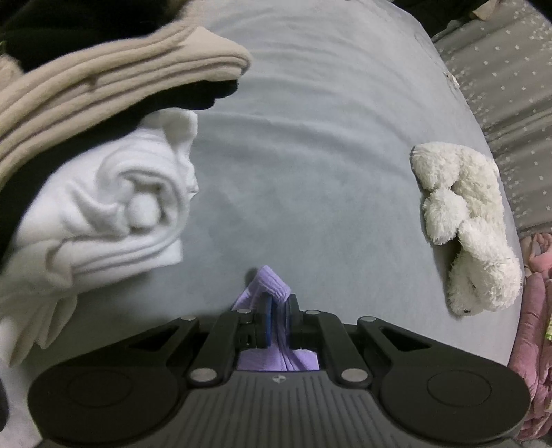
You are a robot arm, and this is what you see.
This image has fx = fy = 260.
I'd like to know the distance between the pale grey bed cover at (310, 155) and the white plush toy at (462, 223). -> 232 millimeters
what depth is the lilac ribbed garment at (267, 282) at -> 159 millimeters
Say the depth of the white plush toy at (462, 223). -> 278 millimeters
